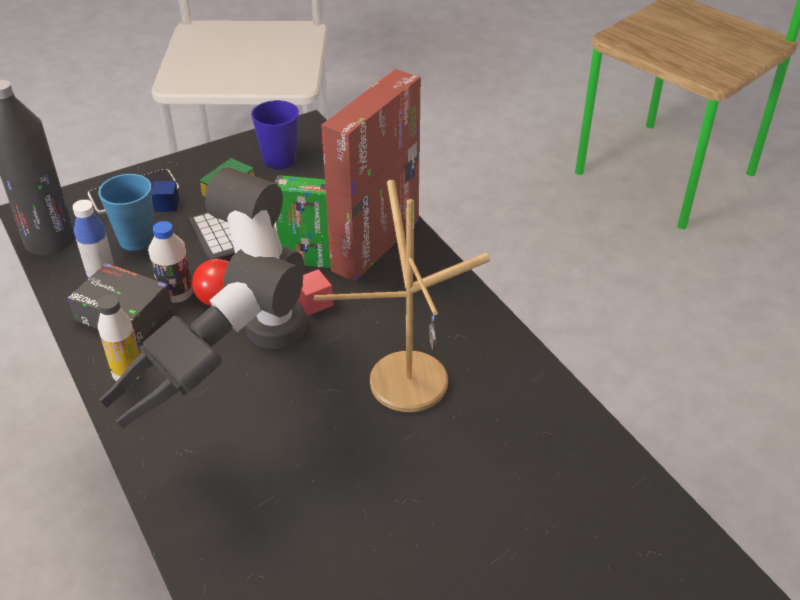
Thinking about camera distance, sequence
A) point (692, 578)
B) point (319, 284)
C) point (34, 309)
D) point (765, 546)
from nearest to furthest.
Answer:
point (692, 578)
point (319, 284)
point (765, 546)
point (34, 309)

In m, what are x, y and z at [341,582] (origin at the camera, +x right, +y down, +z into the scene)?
(-0.074, 0.357, 1.221)

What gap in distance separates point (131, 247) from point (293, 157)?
0.371 meters

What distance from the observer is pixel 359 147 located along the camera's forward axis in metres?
1.479

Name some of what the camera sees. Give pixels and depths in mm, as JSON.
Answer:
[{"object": "cube", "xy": [315, 287], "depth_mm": 1558}]

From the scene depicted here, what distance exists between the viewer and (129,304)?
1.522 metres

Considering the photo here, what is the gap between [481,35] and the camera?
12.144 feet

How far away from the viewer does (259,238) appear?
1.292 metres

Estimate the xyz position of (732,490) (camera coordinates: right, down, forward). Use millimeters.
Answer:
(741, 425, 2155)

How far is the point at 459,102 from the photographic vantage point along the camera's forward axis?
334.8 centimetres

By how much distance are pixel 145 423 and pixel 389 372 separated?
0.367 meters

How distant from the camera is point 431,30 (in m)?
3.731

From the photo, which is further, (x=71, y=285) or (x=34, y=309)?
(x=34, y=309)

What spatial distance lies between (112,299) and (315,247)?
1.234ft

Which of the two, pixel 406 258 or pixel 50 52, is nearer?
pixel 406 258

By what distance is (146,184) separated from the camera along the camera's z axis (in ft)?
5.481

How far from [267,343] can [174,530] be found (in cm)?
34.4

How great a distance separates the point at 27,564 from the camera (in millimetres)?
2020
